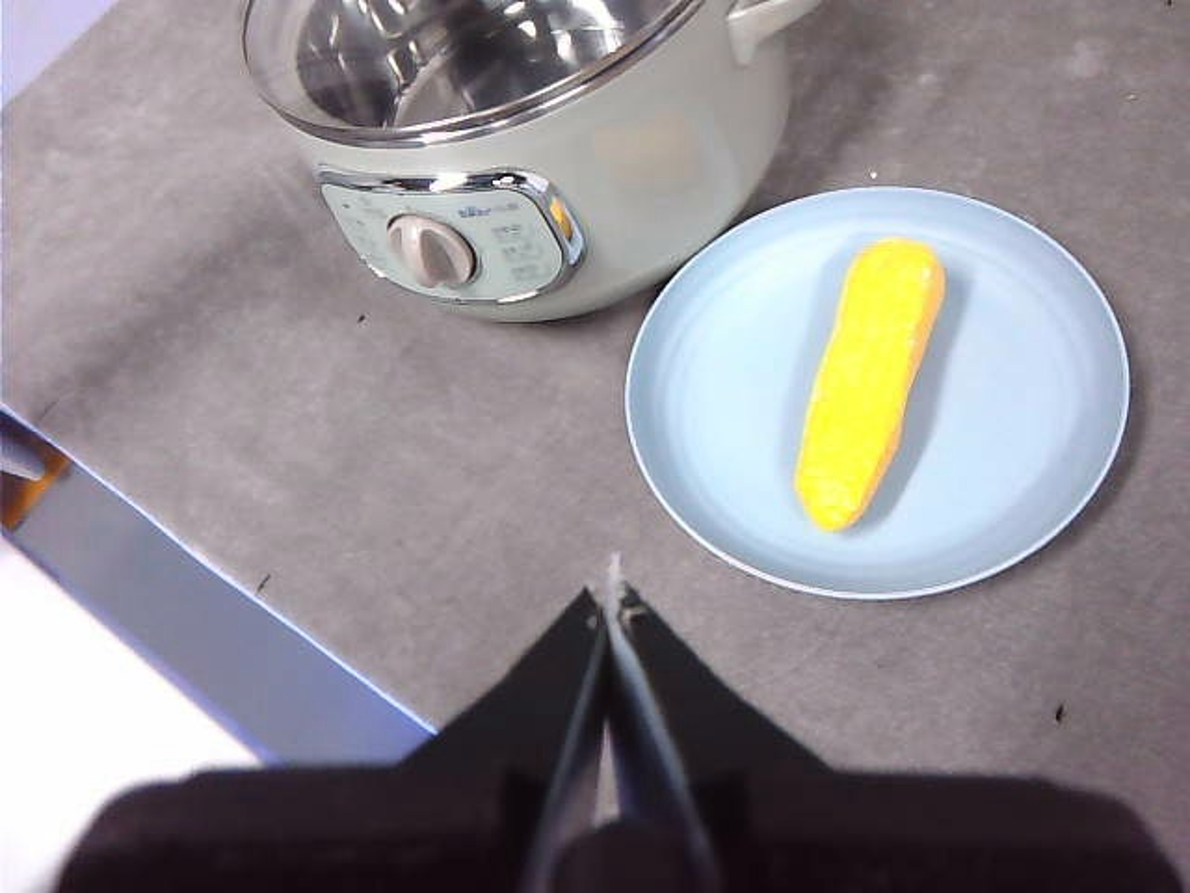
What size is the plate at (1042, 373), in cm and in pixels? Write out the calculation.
Physical size: about 19.9 cm
Edge pixels: (625, 394), (1129, 394)
Size in pixels = 1129 - 625 = 504 px
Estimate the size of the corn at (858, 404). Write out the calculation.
Physical size: about 13.0 cm
Edge pixels: (820, 528), (909, 240)
Size in pixels = sqrt((909 - 820)^2 + (528 - 240)^2) = 301 px
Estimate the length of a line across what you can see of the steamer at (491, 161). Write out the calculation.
Physical size: about 21.3 cm
Edge pixels: (307, 161), (770, 161)
Size in pixels = 770 - 307 = 463 px
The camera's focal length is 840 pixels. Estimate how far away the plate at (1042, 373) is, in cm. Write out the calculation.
Depth = focal length * physical size / size in pixels = 840 * 19.9 / 504 = 33.2 cm
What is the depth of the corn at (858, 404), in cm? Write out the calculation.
Depth = focal length * physical size / size in pixels = 840 * 13.0 / 301 = 36.3 cm
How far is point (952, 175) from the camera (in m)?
0.419
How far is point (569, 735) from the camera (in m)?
0.087
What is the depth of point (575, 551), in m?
0.374
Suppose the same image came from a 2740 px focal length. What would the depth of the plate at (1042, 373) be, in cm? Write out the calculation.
Depth = focal length * physical size / size in pixels = 2740 * 19.9 / 504 = 108.2 cm
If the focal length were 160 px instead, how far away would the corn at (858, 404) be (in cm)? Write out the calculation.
Depth = focal length * physical size / size in pixels = 160 * 13.0 / 301 = 6.9 cm
